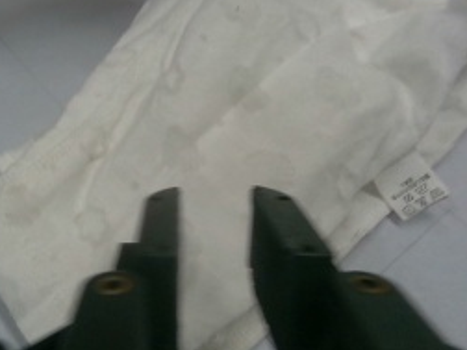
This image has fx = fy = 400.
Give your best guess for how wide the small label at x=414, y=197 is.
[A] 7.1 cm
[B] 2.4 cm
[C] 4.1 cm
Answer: [B] 2.4 cm
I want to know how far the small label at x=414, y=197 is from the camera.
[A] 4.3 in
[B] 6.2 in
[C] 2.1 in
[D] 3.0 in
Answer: [B] 6.2 in
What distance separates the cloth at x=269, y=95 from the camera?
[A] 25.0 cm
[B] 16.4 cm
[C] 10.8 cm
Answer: [B] 16.4 cm
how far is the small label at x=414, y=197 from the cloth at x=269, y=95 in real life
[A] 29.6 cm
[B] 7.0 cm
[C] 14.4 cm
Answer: [B] 7.0 cm
